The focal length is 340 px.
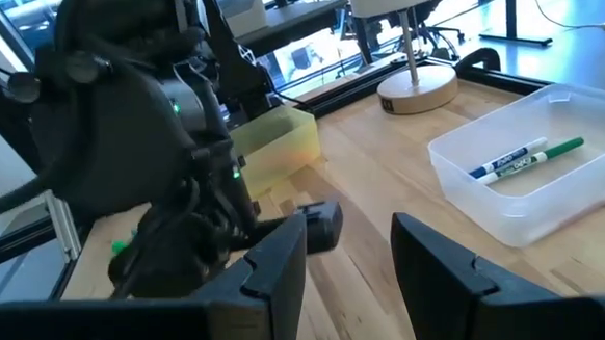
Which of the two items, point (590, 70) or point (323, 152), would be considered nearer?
point (323, 152)

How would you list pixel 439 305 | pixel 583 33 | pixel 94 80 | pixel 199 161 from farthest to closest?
1. pixel 583 33
2. pixel 199 161
3. pixel 94 80
4. pixel 439 305

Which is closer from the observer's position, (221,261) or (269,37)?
(221,261)

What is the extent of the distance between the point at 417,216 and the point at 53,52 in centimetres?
33.5

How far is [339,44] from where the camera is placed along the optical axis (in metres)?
3.340

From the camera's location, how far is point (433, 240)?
0.081m

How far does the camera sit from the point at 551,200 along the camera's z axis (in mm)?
260

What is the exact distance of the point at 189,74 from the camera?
212 millimetres

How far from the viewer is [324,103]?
0.704 m

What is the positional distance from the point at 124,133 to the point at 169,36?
65 millimetres

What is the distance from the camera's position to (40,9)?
9.886 ft

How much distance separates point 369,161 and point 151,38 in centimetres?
36.1

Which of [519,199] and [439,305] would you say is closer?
[439,305]

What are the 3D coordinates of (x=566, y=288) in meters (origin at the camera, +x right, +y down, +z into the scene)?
(0.204, 0.092, 0.246)

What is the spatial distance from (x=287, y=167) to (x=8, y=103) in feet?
1.423

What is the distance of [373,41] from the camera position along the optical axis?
3.314m

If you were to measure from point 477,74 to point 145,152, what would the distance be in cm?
58.9

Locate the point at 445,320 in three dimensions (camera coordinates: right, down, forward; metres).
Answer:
(0.030, 0.031, 0.068)

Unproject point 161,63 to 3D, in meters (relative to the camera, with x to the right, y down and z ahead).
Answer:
(-0.077, -0.058, 0.187)

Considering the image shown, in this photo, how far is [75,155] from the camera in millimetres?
159

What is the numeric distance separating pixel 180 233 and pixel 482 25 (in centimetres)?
410.3

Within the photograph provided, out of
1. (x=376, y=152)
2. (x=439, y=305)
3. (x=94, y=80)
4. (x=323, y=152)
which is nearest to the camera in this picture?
(x=439, y=305)

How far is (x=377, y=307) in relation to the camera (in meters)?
0.292
